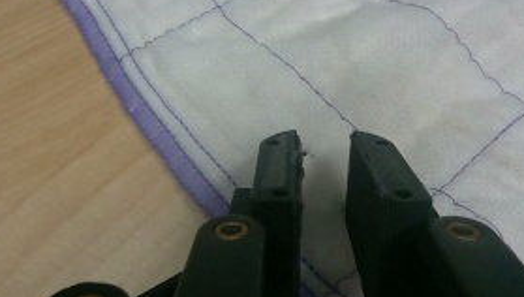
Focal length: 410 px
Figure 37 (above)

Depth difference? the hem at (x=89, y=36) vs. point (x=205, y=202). 2.9 cm
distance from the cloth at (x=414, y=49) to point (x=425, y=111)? 2.2 cm
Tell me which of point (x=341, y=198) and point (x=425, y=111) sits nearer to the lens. point (x=341, y=198)
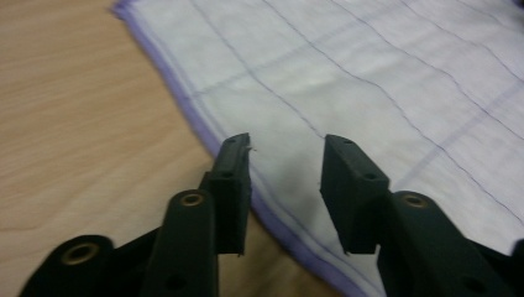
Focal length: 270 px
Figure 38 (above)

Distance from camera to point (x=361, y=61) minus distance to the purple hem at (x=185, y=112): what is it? 2.8 cm
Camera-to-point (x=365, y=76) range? 15.6 cm
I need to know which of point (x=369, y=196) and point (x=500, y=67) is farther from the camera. point (x=500, y=67)
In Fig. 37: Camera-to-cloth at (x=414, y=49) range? 13.0 cm
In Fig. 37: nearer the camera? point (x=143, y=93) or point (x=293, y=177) point (x=293, y=177)
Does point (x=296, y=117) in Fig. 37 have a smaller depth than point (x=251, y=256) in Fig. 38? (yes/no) no
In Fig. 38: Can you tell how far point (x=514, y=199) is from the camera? 12.1 cm
